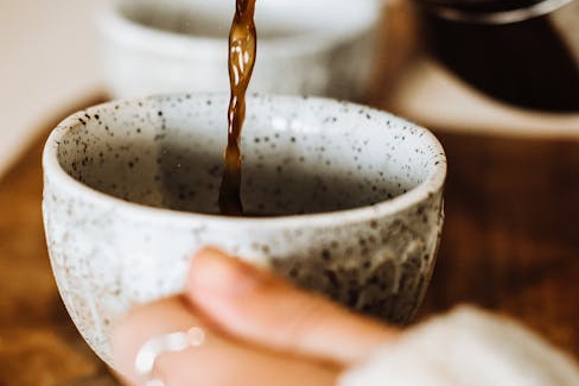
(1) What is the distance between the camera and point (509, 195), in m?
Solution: It's about 0.651 m away.
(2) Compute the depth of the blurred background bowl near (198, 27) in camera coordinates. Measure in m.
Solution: About 0.652 m from the camera.
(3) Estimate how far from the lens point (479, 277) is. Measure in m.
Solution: I'd estimate 0.580 m.
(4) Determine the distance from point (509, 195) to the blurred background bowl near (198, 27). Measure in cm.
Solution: Straight line: 12.5 cm.
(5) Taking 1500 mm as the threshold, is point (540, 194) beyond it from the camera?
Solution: Nope
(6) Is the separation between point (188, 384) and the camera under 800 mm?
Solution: Yep
